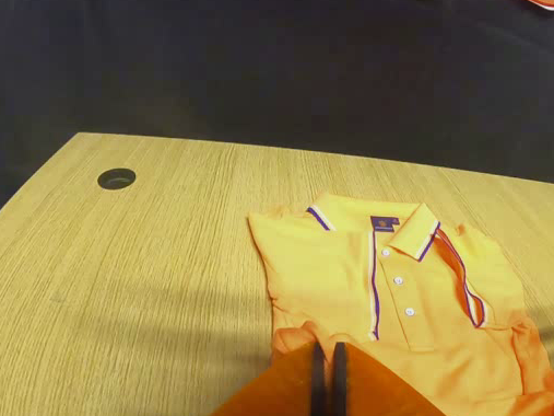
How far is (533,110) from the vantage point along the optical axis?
0.479 m

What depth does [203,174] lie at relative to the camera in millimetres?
504

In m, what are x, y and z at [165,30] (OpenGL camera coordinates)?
(-0.177, 0.294, -0.441)

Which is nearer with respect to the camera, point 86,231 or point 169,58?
point 86,231

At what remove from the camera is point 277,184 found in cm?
50.2

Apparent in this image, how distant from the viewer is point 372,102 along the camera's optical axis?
515 millimetres

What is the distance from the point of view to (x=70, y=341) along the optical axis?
0.261 m

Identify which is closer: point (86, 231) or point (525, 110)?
point (86, 231)

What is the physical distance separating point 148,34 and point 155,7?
0.166ft

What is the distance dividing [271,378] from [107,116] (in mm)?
587

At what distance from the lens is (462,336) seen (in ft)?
0.954

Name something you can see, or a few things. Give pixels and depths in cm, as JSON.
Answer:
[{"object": "orange polo shirt", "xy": [395, 292], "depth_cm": 33.9}, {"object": "wooden table", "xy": [87, 292], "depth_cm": 31.0}]

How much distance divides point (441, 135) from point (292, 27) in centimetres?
32.4

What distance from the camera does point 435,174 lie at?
1.893 ft

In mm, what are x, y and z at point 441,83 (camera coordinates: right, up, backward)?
(254, 224, -473)

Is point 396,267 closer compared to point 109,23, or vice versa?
point 396,267

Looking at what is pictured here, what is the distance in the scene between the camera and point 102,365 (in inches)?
9.78

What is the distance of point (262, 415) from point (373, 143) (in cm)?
54.7
